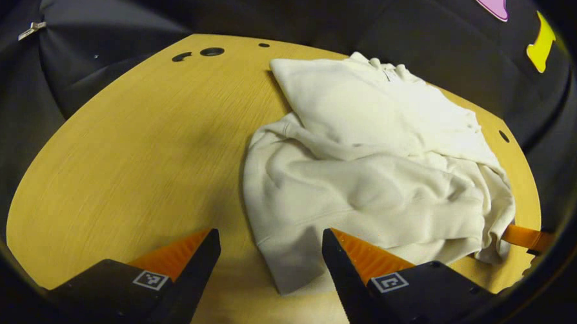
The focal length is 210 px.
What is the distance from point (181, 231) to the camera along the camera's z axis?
148mm

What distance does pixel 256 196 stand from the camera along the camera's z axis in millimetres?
171

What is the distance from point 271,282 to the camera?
0.135 m

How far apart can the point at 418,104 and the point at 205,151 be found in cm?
37.8

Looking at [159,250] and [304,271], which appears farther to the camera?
[304,271]

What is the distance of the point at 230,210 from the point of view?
0.554 feet

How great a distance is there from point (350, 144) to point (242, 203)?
4.95 inches

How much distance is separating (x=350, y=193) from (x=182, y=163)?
165mm

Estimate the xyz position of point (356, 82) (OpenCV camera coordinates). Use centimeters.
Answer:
(10.2, -13.0, 26.9)

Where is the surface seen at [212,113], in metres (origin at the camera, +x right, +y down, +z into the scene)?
(-0.097, -0.069, 0.244)

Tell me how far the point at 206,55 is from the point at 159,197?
1.155 feet

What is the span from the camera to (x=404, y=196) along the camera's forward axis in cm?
17.1

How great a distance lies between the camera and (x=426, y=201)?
17.1 centimetres

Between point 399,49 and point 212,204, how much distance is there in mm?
505

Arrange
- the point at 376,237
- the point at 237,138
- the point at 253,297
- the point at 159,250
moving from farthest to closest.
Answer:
the point at 237,138, the point at 376,237, the point at 253,297, the point at 159,250

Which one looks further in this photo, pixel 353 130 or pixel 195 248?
pixel 353 130

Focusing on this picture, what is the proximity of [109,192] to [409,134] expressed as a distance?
378 millimetres

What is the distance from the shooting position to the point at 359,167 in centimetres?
18.0

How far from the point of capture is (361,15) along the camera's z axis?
30.6cm

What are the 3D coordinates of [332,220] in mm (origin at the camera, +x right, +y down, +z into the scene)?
(36, 55, 162)

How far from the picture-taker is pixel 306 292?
12.8 centimetres

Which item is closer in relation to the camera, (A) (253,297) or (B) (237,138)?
(A) (253,297)

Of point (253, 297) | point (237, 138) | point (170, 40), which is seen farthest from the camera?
point (170, 40)
